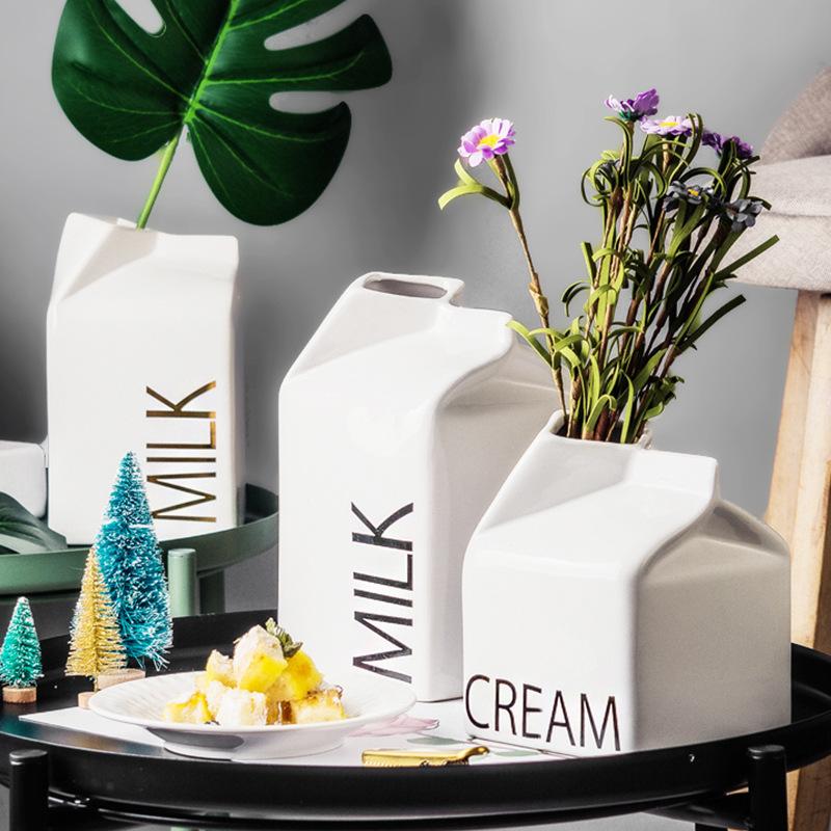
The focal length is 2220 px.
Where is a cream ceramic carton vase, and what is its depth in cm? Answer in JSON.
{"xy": [397, 474], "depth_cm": 107.4}
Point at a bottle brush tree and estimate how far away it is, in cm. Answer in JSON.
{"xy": [135, 567], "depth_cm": 115.3}
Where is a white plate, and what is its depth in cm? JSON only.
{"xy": [248, 741], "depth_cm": 95.6}
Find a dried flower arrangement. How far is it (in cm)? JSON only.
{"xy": [632, 261], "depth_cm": 103.2}
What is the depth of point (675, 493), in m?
1.00
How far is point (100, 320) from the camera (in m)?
1.49
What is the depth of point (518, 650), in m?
0.99
